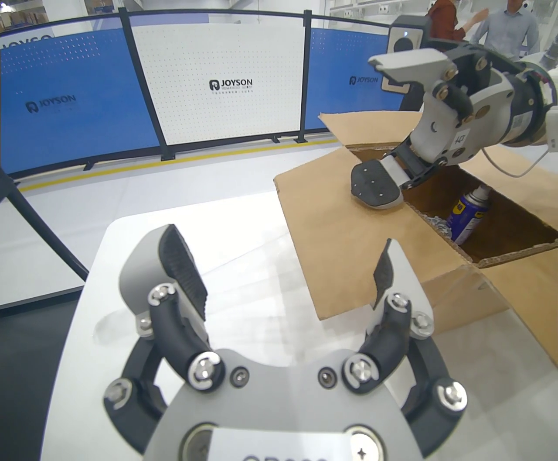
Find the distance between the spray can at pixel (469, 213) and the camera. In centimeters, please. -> Somewhere near 32.8 cm.
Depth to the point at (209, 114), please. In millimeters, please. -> Roughly 1990 mm from the viewpoint.
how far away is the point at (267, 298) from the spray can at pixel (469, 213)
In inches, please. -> Around 13.9 in, point to point.
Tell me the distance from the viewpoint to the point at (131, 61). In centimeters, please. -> Somewhere near 153.5 cm.
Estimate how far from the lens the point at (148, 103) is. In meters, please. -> About 1.750 m.
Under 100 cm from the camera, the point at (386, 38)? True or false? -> False.
